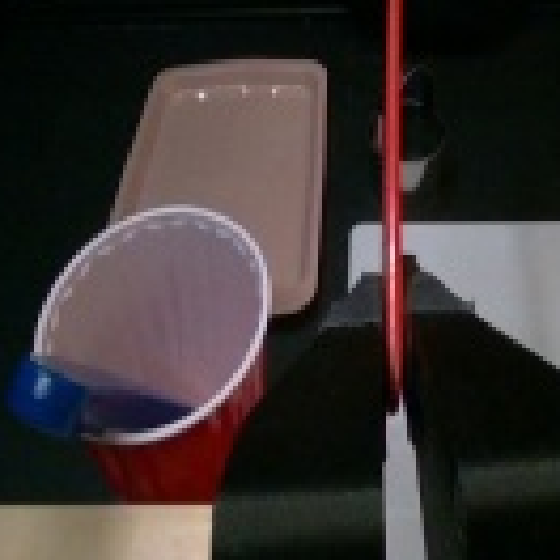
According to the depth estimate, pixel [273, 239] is 17.1 in from the camera.
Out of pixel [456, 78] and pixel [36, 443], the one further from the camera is pixel [456, 78].
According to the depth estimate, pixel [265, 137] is 19.4 in from the camera.
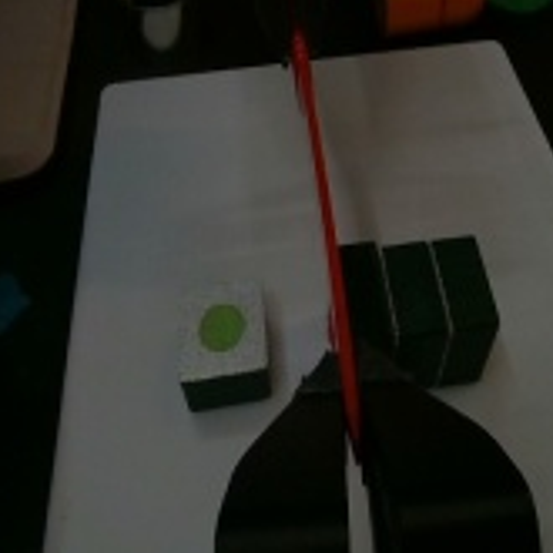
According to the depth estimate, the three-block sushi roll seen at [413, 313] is 7.6 in from the camera.
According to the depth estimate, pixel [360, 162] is 11.5 in from the camera.
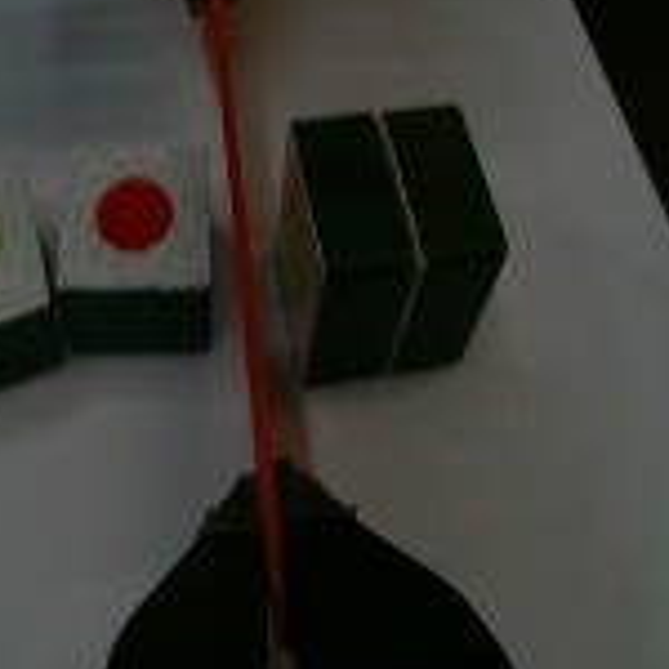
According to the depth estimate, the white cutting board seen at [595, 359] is 7.4 in from the camera.
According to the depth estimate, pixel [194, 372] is 6.6 in from the camera.
